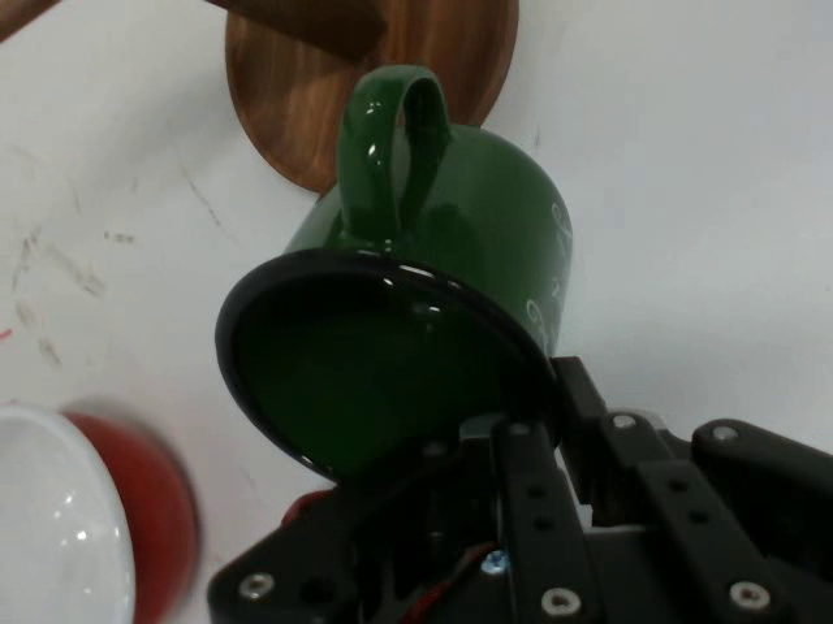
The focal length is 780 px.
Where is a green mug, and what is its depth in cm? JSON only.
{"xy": [426, 239], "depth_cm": 16.8}
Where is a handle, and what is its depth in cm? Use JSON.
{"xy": [371, 187], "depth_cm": 15.8}
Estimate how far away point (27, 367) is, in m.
0.48
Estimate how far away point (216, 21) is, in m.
0.40
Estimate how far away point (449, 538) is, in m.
0.15
